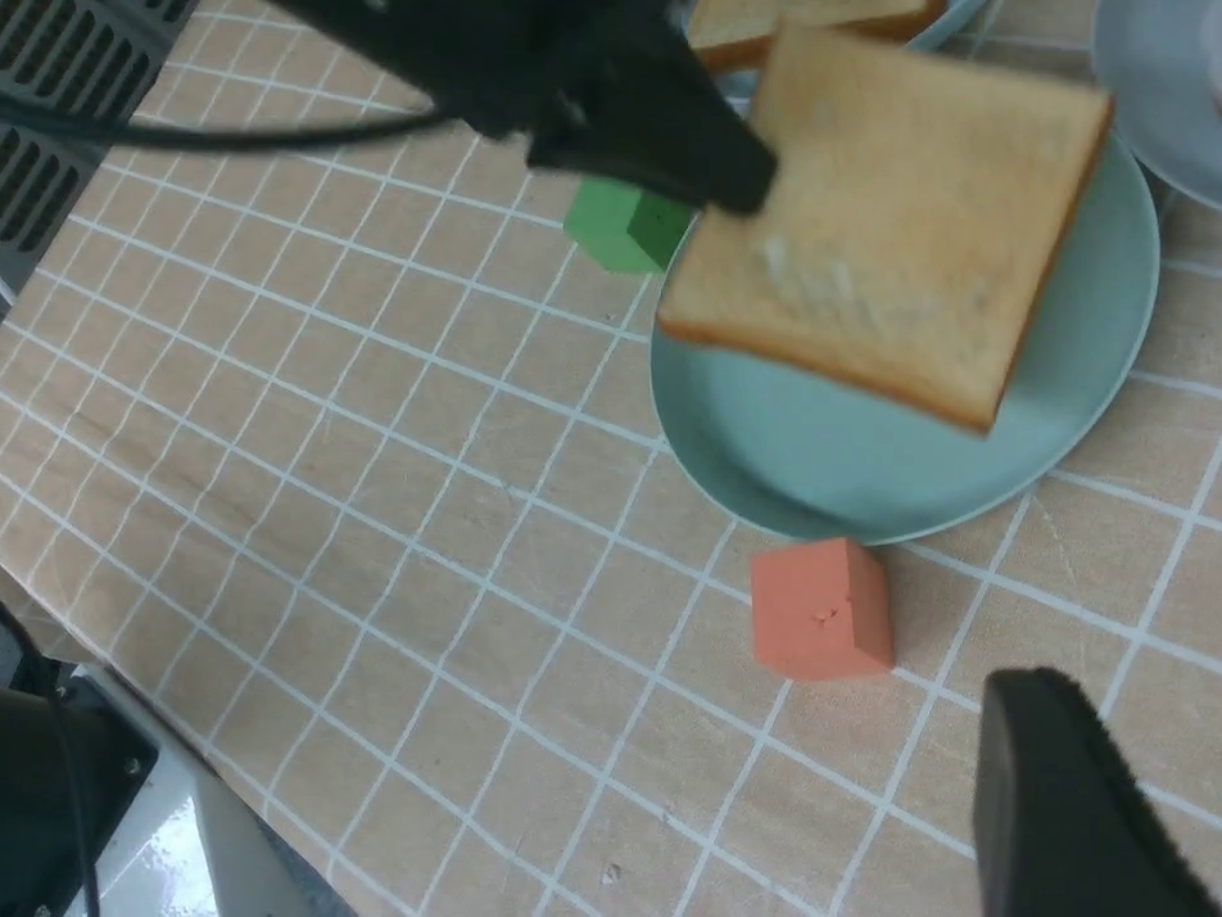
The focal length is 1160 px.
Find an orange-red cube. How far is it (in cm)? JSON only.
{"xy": [818, 581], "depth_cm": 36.6}
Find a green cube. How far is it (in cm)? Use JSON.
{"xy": [624, 221], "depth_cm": 46.8}
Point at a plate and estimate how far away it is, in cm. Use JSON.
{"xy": [813, 456], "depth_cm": 42.1}
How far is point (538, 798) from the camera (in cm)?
42.7
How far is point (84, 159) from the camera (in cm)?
96.4
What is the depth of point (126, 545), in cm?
60.4
